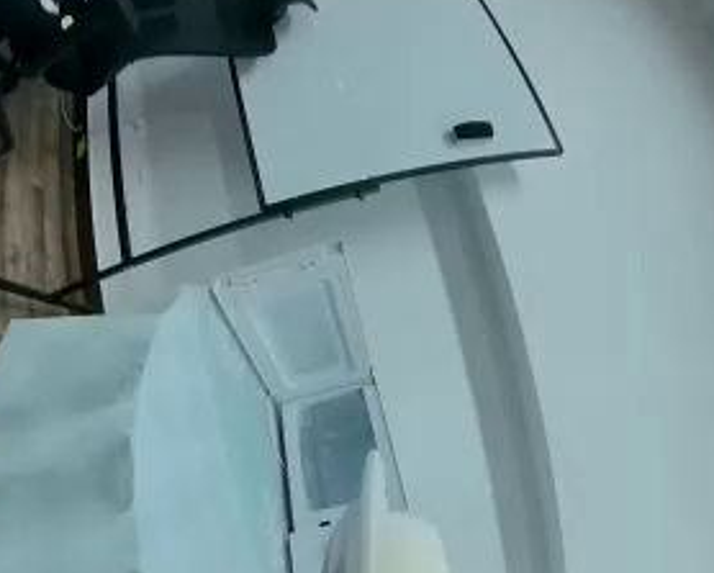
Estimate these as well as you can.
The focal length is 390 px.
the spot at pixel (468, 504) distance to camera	113.9 cm.
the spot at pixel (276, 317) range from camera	76.9 cm.
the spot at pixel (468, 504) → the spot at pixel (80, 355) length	122.6 cm.
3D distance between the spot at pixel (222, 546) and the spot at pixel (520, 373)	109.3 cm.
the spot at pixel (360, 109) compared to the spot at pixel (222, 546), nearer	The spot at pixel (222, 546).
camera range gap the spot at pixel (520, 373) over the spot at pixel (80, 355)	83.6 cm.
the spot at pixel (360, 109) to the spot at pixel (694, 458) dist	159.7 cm.
